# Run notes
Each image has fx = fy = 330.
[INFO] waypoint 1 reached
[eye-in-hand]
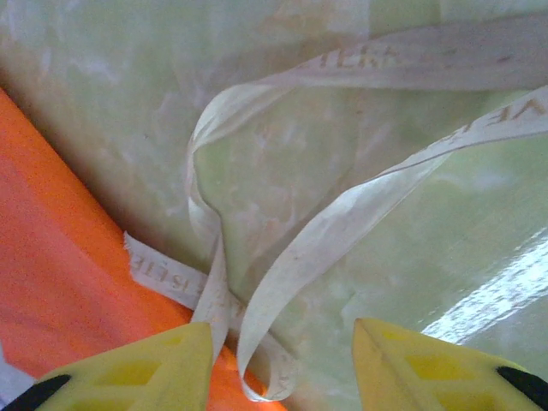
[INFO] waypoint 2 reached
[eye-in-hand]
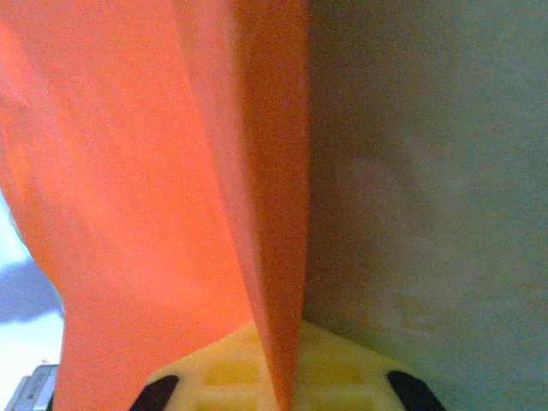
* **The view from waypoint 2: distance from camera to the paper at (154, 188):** 12.0 cm
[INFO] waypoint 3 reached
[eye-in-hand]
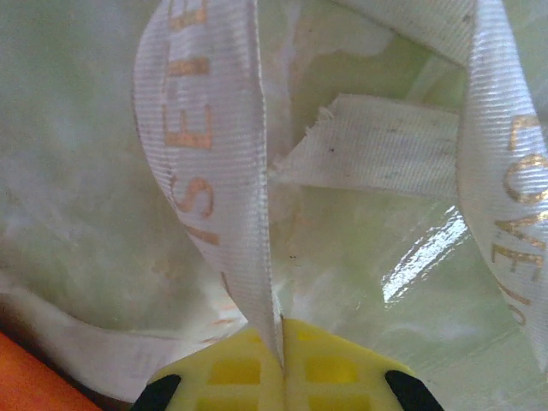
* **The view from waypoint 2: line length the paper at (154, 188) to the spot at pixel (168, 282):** 3.9 cm
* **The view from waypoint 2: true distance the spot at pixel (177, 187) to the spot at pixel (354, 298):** 6.8 cm
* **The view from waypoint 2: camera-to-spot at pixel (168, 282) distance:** 13.3 cm
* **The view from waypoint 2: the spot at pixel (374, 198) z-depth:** 6.3 cm
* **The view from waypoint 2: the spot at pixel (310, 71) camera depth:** 6.2 cm
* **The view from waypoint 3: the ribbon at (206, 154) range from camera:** 6.4 cm
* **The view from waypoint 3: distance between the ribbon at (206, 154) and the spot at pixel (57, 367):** 16.4 cm
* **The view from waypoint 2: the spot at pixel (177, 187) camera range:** 11.1 cm
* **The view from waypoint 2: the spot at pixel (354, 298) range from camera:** 7.5 cm
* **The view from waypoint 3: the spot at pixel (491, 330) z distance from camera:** 10.5 cm
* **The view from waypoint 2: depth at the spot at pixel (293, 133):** 6.9 cm
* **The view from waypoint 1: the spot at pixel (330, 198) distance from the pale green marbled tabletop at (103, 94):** 15.7 cm
